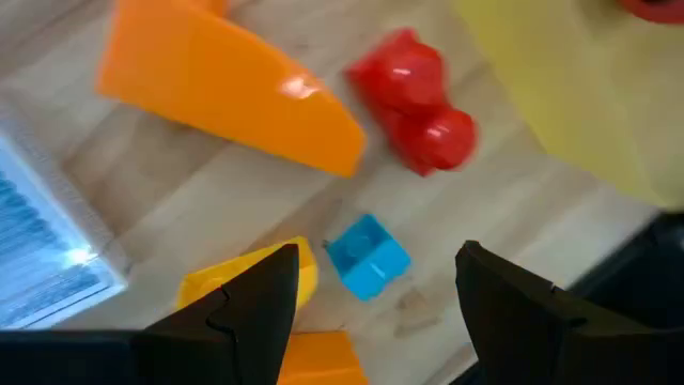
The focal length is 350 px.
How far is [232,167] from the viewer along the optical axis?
0.163 metres

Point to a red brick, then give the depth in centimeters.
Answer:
(412, 102), 13.7 centimeters

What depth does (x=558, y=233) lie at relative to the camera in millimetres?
237

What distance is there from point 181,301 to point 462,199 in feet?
0.523

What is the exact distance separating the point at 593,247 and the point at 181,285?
276mm

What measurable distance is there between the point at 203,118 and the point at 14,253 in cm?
9.5

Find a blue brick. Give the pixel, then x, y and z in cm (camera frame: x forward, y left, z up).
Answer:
(367, 255), at (16.4, -1.0, -2.8)

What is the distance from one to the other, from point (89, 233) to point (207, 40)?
95mm

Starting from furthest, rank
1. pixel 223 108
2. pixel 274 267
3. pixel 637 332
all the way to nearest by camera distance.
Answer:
pixel 223 108, pixel 274 267, pixel 637 332

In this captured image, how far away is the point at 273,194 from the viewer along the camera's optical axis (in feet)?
0.566

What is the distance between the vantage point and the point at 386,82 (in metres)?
0.137

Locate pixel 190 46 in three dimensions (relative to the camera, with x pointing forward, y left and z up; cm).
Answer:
(11.3, 5.1, 4.9)

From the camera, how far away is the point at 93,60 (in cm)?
13.4

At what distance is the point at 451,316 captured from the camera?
236mm

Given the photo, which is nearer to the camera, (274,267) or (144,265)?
(274,267)

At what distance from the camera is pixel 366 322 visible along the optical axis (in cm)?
21.7

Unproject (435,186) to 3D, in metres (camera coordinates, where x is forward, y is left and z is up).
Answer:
(0.197, -0.051, 0.005)

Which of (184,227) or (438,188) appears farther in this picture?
(438,188)

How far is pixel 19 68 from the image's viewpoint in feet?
0.424

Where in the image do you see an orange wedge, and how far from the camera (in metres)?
(231,87), 0.122 metres

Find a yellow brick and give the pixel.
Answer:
(306,272)
